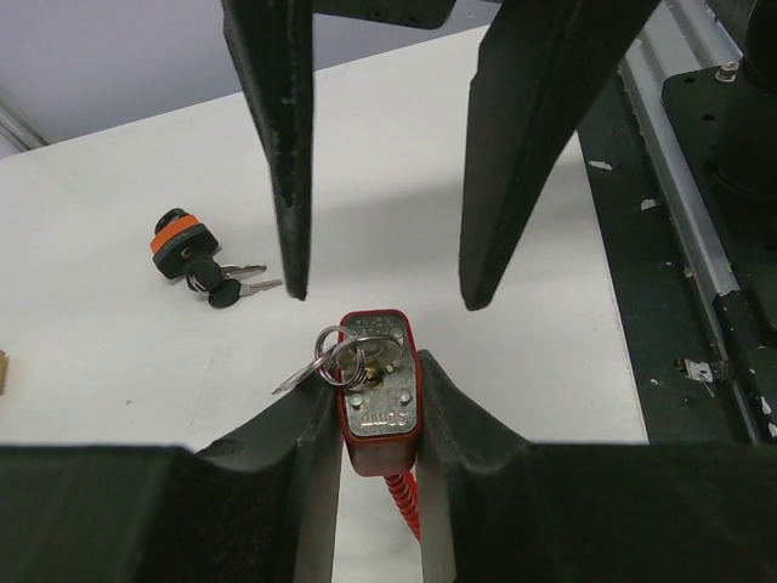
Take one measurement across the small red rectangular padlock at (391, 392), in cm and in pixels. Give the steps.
Physical span: about 1.8 cm
Endpoints: (340, 392), (420, 392)
Apparent span = 420 - 340 = 80 px
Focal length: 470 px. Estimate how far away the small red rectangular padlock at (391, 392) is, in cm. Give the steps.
Depth = focal length * physical span / apparent span = 470 * 1.8 / 80 = 10.6 cm
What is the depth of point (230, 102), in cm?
50.7
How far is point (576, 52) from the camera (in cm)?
8.4
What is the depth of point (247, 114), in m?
0.48
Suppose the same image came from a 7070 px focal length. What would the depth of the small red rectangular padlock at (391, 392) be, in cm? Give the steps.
Depth = focal length * physical span / apparent span = 7070 * 1.8 / 80 = 159.1 cm
